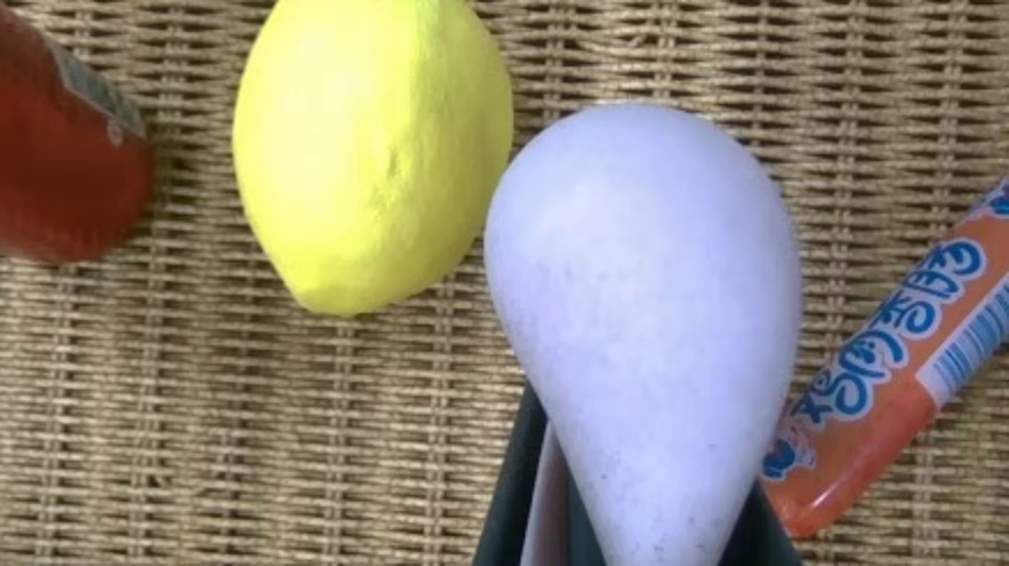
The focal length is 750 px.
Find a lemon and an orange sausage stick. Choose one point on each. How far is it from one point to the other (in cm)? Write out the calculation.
Lemon: at (374, 139), depth ≈ 16.3 cm
Orange sausage stick: at (998, 288), depth ≈ 18.6 cm
Gap across the image ≈ 15.3 cm
Depth gap = 18.6 − 16.3 = 2.3 cm
Distance = √(gap across the image² + depth gap²) = √(15.3² + 2.3²) = 15.5 cm
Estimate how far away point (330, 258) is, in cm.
17.3
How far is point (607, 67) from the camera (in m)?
0.222
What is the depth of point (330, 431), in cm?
21.8
